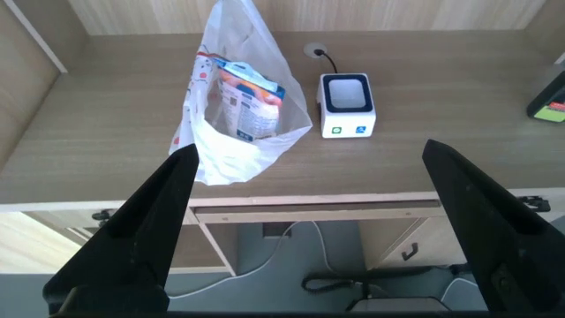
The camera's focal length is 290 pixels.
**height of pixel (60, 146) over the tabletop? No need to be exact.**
It's 0.00 meters up.

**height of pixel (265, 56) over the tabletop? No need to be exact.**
Its height is 0.07 meters.

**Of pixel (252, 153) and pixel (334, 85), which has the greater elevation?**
Pixel (252, 153) is higher.

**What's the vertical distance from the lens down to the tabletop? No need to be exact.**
The camera is at 0.44 meters.

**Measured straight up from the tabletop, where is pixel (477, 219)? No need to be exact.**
It's 0.36 meters up.

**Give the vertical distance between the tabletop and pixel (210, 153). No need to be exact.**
It's 0.08 meters up.

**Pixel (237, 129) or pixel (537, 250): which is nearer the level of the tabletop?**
Pixel (237, 129) is lower.

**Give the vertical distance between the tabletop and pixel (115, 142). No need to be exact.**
It's 0.00 meters up.

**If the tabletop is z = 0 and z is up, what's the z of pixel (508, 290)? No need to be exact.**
Its height is 0.36 meters.

